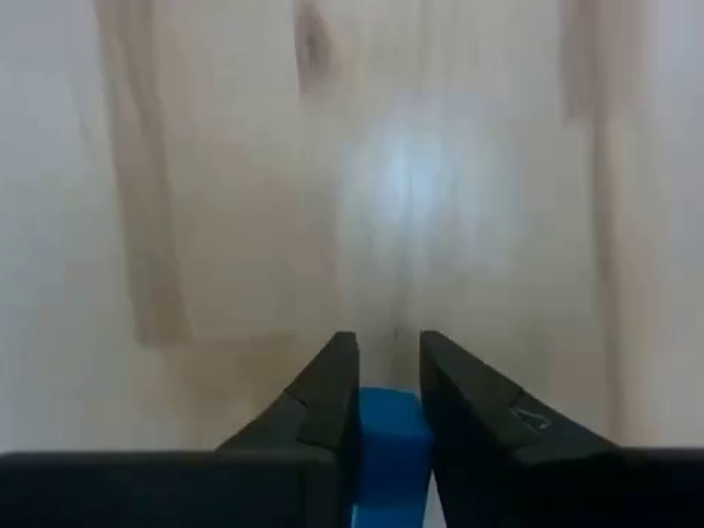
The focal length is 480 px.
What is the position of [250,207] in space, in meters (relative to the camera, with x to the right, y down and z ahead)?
(-0.024, -0.013, 0.112)

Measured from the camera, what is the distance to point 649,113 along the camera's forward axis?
0.12m

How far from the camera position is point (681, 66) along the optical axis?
0.12 meters

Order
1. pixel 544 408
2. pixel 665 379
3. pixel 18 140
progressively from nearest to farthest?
pixel 544 408
pixel 18 140
pixel 665 379

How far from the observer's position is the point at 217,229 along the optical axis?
112 millimetres

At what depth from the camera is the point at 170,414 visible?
0.374 ft

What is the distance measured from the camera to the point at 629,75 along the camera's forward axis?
0.391ft

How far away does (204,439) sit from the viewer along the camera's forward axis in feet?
0.38

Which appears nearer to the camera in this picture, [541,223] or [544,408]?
[544,408]

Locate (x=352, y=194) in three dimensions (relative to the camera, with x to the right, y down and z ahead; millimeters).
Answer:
(0, -17, 114)

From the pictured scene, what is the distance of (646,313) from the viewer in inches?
4.91

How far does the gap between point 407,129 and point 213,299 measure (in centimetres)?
6.2

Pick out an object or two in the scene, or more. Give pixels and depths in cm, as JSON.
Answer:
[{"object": "blue block", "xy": [390, 439], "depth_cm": 8.4}]

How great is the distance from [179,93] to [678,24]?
4.87 inches

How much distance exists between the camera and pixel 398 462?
0.08 metres

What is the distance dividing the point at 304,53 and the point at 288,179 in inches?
1.16

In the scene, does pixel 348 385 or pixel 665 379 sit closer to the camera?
pixel 348 385

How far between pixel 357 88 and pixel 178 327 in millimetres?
71
